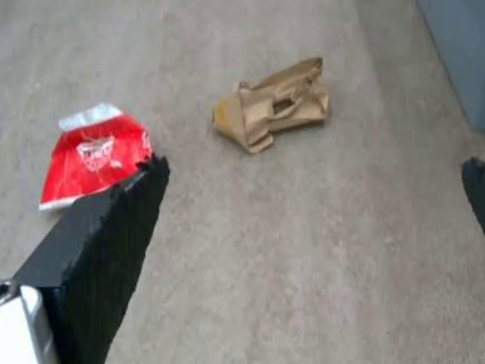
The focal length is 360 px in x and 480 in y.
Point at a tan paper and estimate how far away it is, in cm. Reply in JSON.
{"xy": [275, 106], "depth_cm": 52.8}
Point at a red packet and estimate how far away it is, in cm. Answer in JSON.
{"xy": [94, 152], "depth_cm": 50.0}
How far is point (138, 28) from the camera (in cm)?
73.0
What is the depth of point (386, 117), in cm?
54.6
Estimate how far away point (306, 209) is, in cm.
47.2
